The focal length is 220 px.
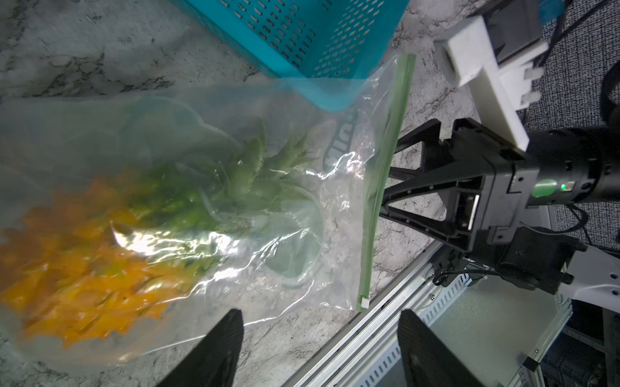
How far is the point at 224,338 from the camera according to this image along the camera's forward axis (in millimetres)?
76

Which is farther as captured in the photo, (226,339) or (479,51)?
(479,51)

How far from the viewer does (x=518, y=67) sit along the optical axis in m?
0.137

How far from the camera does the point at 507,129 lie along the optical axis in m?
0.143

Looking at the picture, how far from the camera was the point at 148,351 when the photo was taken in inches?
9.43

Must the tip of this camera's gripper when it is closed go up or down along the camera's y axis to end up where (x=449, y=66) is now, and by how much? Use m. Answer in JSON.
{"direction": "up", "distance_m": 0.128}

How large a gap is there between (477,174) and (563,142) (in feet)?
0.277

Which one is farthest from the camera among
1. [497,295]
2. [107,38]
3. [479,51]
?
[497,295]

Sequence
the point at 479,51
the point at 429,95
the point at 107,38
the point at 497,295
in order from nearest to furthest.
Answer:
the point at 479,51
the point at 107,38
the point at 429,95
the point at 497,295

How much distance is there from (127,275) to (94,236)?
31mm

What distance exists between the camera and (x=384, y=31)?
0.633 feet

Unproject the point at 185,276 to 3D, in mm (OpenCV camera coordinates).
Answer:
(-102, 57, 168)

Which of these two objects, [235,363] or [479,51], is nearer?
[235,363]

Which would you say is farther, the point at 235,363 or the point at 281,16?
the point at 281,16

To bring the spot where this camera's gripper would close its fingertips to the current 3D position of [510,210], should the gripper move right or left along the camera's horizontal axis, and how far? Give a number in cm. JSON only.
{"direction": "right", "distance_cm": 12.9}

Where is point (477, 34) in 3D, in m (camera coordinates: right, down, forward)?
(0.092, -0.088, 0.124)

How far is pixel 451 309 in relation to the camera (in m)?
0.447

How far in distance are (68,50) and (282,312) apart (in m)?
0.331

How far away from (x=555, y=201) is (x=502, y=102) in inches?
3.67

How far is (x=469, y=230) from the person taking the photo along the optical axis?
0.494ft

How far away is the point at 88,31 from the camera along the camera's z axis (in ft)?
0.639

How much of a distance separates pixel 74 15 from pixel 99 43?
0.023 m

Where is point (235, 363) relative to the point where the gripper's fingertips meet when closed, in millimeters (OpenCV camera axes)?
(-33, 13, -8)

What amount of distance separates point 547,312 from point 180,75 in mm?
1014

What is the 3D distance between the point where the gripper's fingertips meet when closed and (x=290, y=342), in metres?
0.264

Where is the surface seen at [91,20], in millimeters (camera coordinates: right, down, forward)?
(-202, -149, 195)

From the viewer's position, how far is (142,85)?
0.701ft
